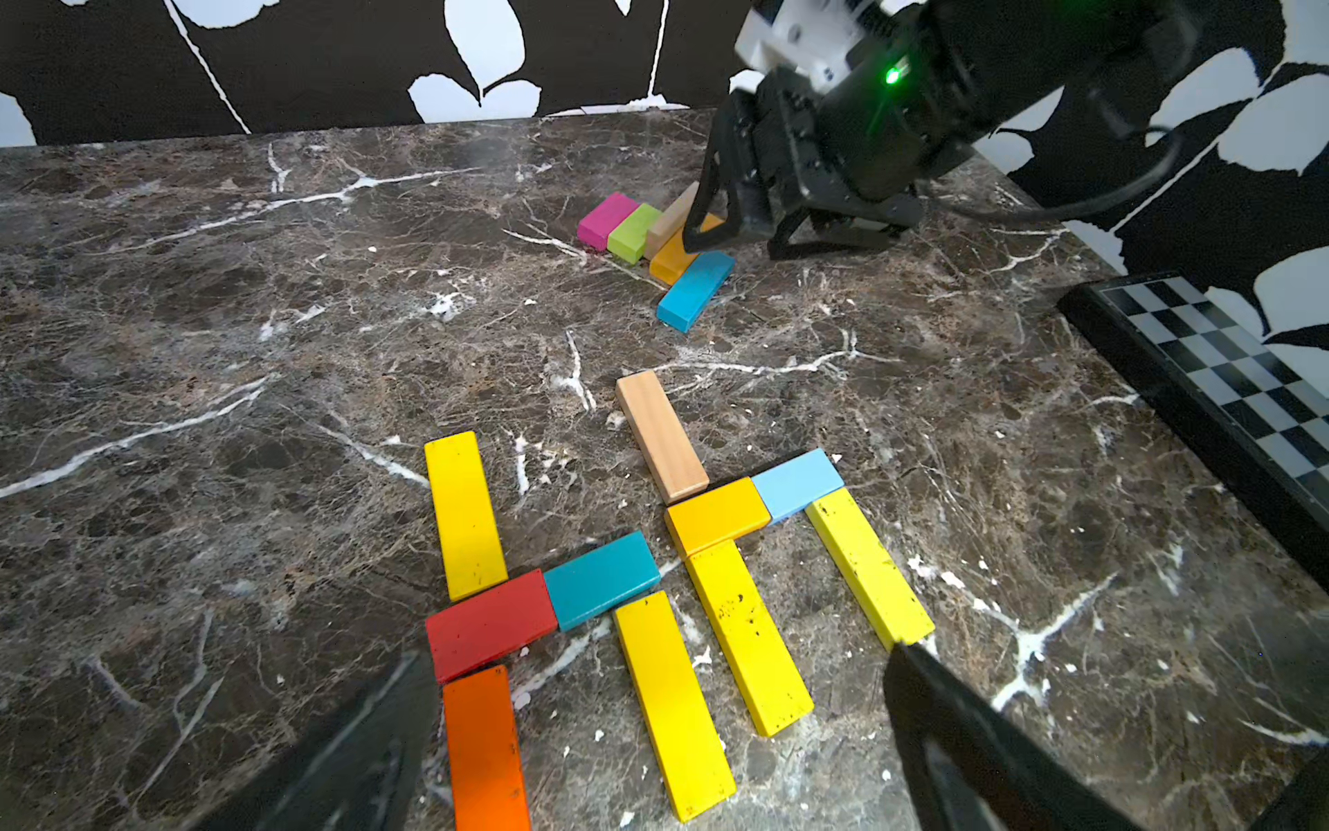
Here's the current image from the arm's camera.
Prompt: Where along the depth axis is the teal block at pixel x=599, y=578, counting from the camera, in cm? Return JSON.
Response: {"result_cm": 25.5}

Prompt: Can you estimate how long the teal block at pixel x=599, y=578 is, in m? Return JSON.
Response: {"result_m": 0.059}

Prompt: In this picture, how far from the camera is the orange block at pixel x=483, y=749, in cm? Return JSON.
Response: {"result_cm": 21.0}

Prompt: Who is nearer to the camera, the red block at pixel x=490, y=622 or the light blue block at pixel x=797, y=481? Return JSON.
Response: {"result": "red block"}

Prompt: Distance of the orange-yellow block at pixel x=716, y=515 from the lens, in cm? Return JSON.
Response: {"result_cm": 28.6}

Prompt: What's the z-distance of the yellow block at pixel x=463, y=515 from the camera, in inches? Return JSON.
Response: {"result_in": 10.4}

